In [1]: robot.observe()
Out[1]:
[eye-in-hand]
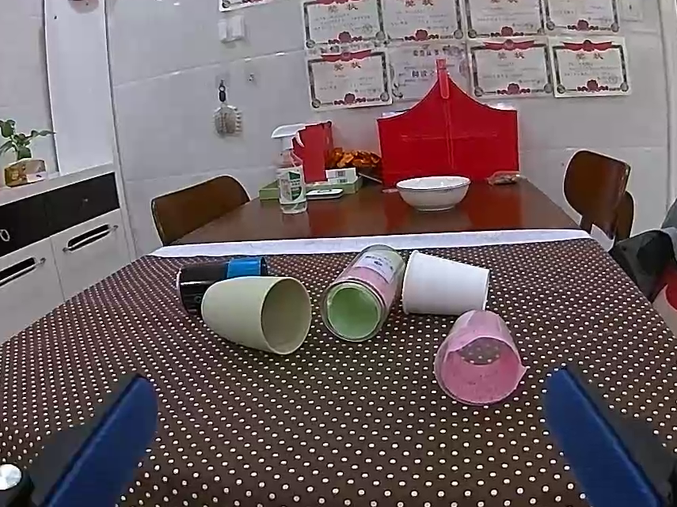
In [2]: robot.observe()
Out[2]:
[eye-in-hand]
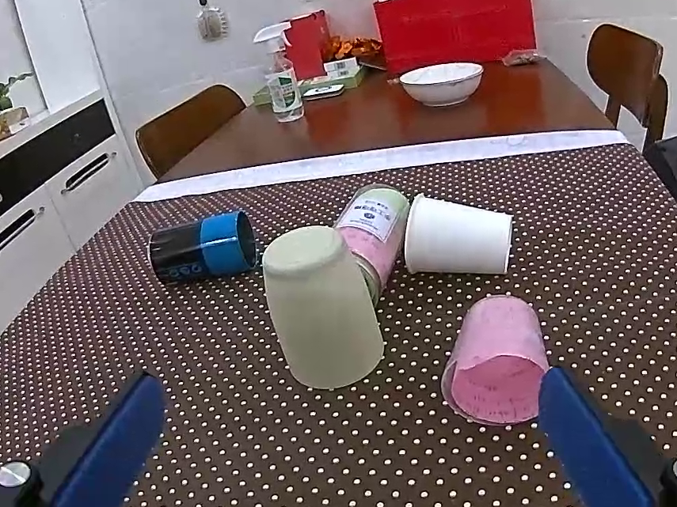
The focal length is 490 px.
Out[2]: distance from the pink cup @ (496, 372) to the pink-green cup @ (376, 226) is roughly 19.0 cm
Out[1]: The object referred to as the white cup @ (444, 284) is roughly 9.1 cm long.
